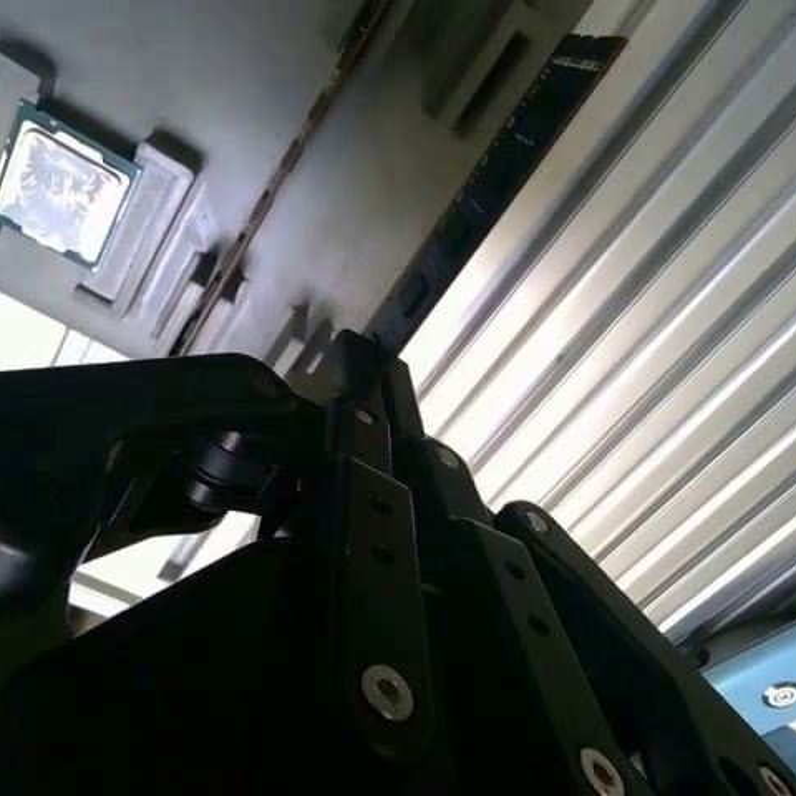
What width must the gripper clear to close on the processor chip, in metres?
0.037 m, roughly.

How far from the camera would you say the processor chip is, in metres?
Close to 0.191 m.

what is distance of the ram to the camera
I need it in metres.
Its depth is about 0.134 m.

